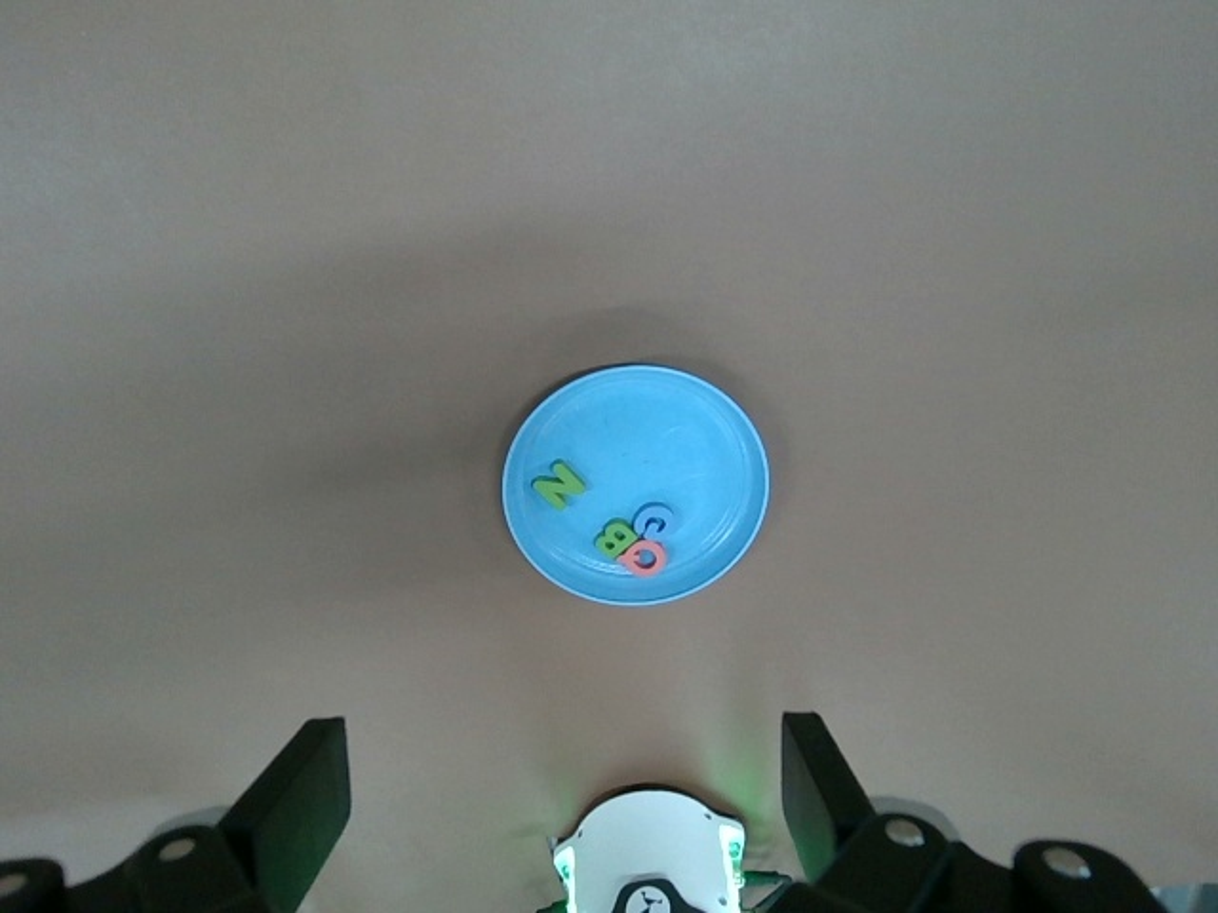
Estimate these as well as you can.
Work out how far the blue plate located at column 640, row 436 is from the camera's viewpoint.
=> roughly 0.555 m
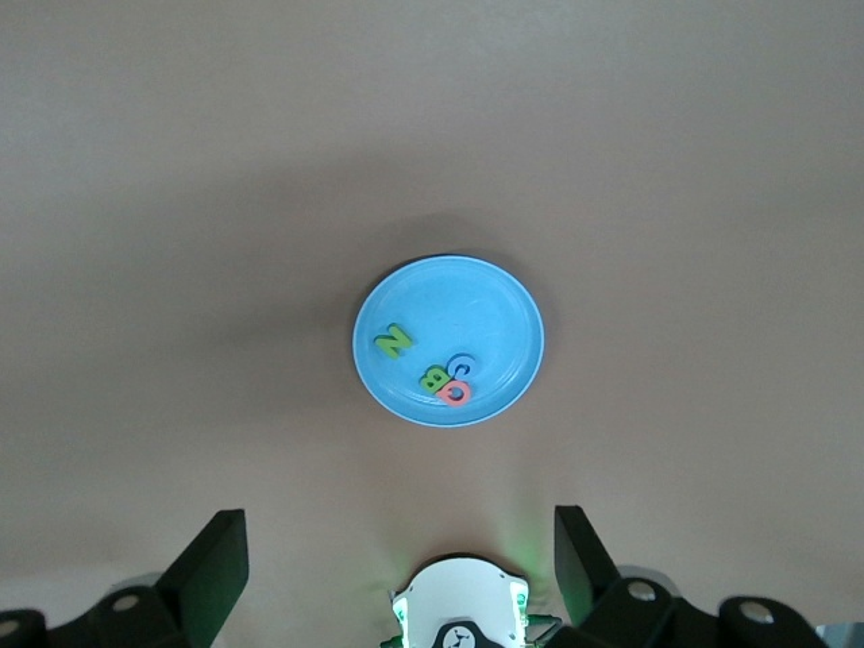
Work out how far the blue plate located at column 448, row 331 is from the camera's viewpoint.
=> roughly 0.561 m
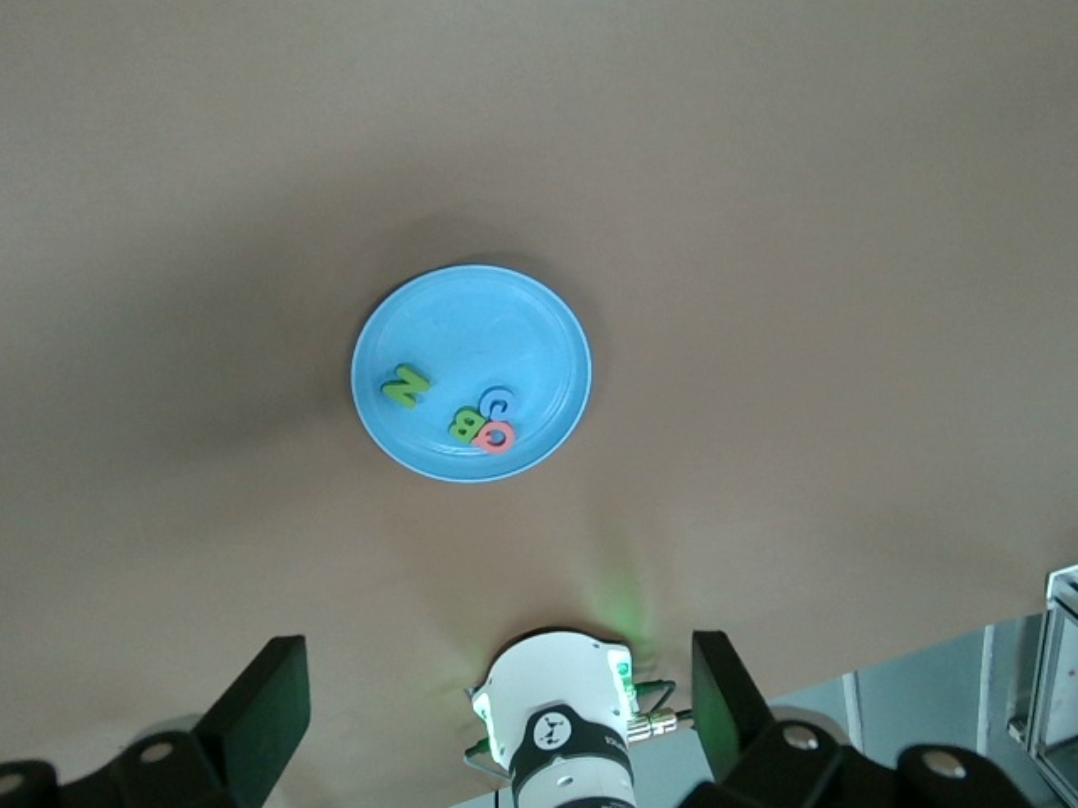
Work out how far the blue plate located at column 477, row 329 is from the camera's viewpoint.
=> roughly 0.544 m
